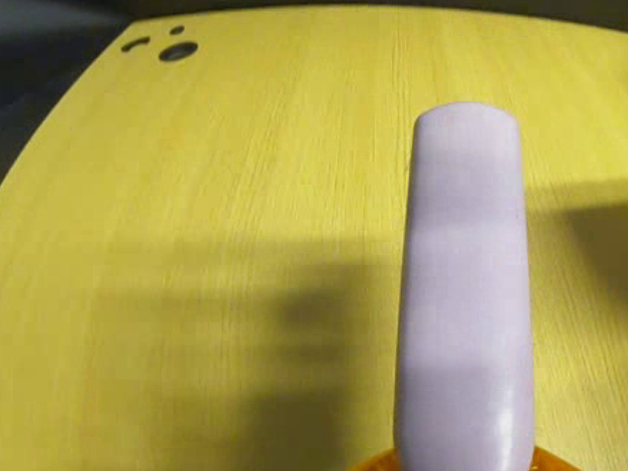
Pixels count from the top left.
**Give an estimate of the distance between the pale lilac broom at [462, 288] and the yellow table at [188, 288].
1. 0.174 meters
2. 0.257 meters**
2

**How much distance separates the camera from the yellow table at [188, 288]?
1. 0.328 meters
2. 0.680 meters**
1

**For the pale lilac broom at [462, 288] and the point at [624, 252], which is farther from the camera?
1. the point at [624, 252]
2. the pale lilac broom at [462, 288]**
1

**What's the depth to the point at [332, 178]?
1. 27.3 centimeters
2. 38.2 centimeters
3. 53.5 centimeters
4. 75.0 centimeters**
2

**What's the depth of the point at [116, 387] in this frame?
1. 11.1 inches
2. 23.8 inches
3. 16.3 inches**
1

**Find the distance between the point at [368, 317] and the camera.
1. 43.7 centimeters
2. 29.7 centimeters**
2

